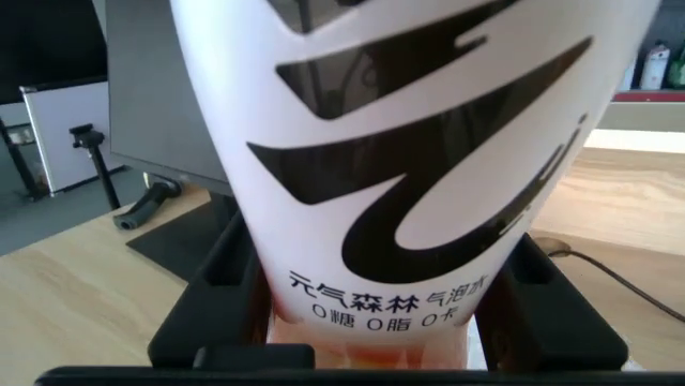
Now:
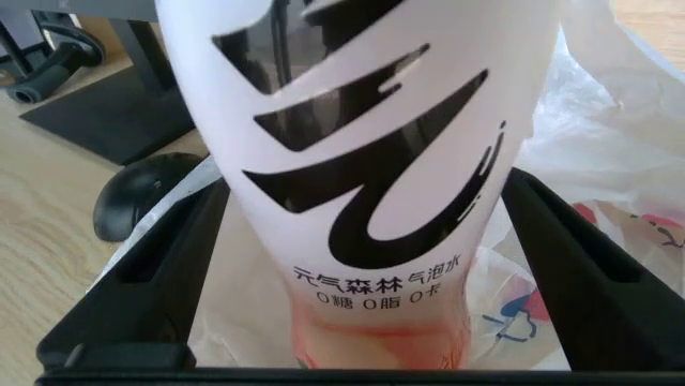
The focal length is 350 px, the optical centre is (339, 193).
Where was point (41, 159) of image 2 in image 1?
[141, 278]
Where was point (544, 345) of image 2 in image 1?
out of view
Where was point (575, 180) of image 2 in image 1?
hidden
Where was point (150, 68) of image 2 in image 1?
[228, 211]
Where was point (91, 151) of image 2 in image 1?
[180, 275]
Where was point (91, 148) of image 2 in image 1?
[180, 272]
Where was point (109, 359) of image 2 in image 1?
on the gripper
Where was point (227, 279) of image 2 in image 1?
out of view
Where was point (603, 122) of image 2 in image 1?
hidden
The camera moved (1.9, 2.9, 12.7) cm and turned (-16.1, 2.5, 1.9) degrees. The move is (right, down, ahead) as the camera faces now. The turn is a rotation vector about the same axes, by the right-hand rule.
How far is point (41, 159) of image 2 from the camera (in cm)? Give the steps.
In image 1: (141, 278)
Lens distortion: small
With the camera's turn undone = (141, 278) rotated by (16.1, -2.5, -1.9) degrees = (128, 186)
Shift in x = 128 − 41 = 87 px
Pixels from centre = 128 − 339 = -211 px
Depth = (focal length × move right − pixels from centre × move ahead) / shift = (350 × 1.9 − (-211) × 12.7) / 87 = (665 − (-2679.7)) / 87 = 3344.7 / 87 = 38.4 cm
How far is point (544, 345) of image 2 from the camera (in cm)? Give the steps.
In image 1: out of view, so can't triangulate
Depth by eye ≈ 15.4 cm
